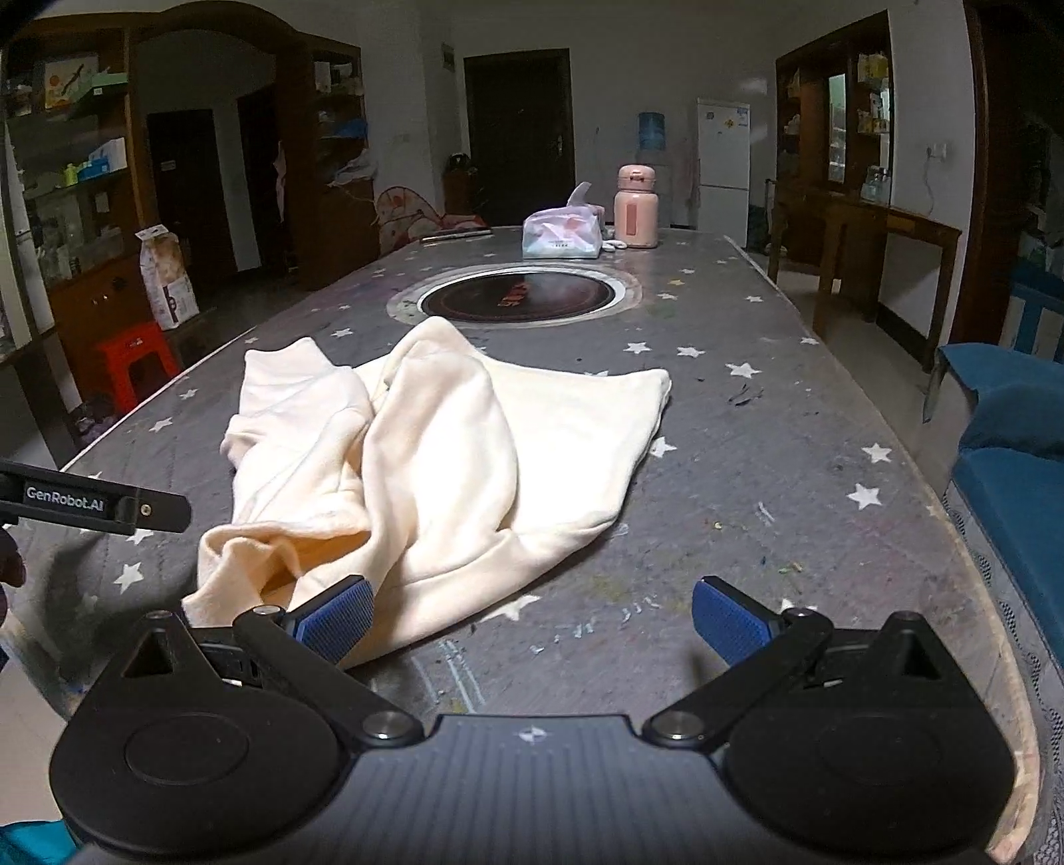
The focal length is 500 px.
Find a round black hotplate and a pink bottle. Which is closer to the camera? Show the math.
Round black hotplate: at (537, 295), depth ~ 57.9 cm
Pink bottle: at (637, 202), depth ~ 75.1 cm
Comparison: 57.9 < 75.1
Closer to the camera: round black hotplate
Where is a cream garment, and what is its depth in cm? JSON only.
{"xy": [441, 472], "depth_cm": 24.0}
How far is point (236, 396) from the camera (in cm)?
39.0
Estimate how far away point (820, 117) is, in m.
2.930
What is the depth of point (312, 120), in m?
2.801
